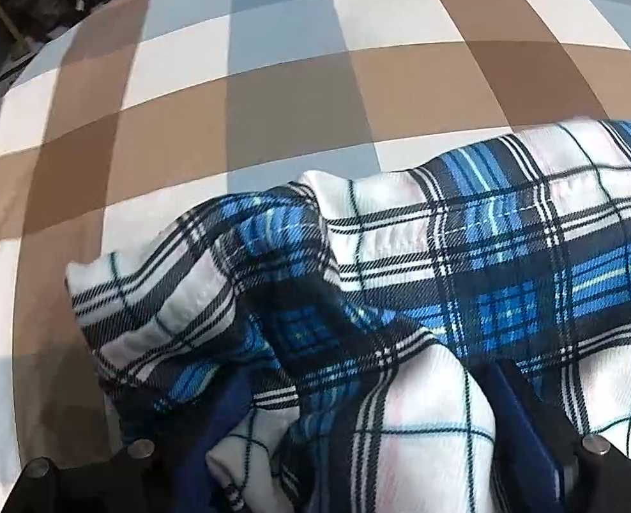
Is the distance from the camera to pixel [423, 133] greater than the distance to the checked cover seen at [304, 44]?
No.

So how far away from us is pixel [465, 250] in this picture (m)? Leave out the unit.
0.105

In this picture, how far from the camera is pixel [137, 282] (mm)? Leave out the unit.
92

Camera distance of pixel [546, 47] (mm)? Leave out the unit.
155

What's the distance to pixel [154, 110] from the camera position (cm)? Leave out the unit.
16.6

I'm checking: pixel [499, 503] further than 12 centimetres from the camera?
No.

